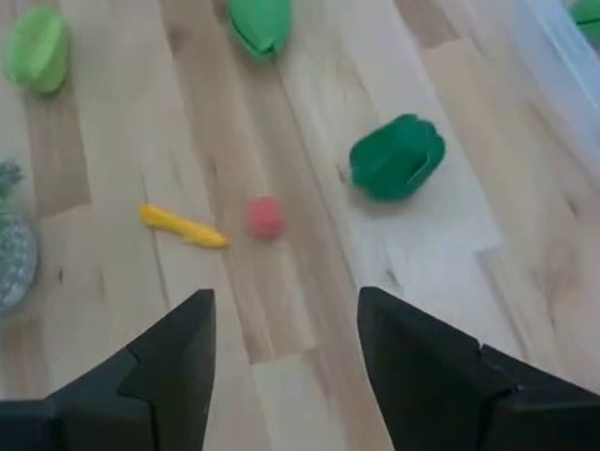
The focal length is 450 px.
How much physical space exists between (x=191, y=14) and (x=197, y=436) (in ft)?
1.193

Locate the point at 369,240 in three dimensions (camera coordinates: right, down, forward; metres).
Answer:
(0.044, 0.010, 0.303)

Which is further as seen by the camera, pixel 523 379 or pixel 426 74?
pixel 426 74

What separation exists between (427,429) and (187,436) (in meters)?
0.040

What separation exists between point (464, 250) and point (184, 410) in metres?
0.257

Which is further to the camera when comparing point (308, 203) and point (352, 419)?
point (308, 203)

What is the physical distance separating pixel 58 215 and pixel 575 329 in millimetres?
353

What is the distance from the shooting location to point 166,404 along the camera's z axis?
62mm

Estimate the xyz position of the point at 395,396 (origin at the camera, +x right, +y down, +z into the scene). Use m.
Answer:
(0.018, 0.032, 0.088)

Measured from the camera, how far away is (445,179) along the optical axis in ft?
1.020

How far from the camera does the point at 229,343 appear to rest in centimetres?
29.1

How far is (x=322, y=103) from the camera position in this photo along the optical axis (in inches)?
13.12

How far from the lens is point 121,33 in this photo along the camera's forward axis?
1.205 ft

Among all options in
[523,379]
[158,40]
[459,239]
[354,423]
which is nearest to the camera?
[523,379]

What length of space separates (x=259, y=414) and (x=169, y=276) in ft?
0.355

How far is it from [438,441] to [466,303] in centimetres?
22.9

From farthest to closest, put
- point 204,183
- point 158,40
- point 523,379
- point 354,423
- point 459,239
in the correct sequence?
point 158,40
point 204,183
point 459,239
point 354,423
point 523,379

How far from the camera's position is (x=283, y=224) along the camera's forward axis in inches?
12.06

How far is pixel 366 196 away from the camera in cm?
31.2

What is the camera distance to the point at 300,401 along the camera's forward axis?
0.279 m

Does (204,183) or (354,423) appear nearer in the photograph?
(354,423)

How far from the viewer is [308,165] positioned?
12.63 inches

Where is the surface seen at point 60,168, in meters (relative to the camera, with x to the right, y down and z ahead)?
(-0.190, -0.045, 0.337)
